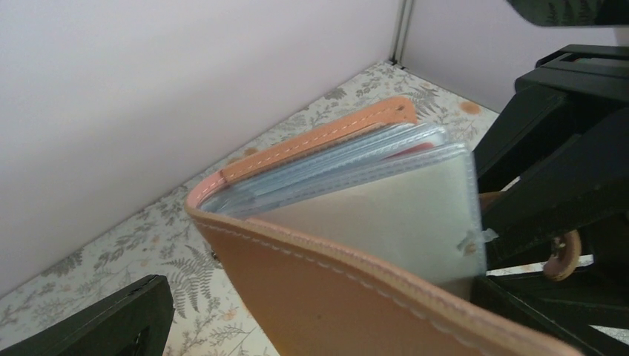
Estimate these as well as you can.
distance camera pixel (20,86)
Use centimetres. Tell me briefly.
Approximately 34.4 centimeters.
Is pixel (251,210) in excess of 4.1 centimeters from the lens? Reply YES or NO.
YES
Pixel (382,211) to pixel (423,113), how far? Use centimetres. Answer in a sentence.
It's about 68.8 centimeters.
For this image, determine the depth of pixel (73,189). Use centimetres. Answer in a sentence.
I'd say 44.9 centimeters.
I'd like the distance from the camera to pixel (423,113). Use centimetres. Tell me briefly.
Maybe 71.4 centimeters.
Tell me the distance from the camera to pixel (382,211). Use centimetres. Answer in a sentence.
I'd estimate 8.1 centimeters.
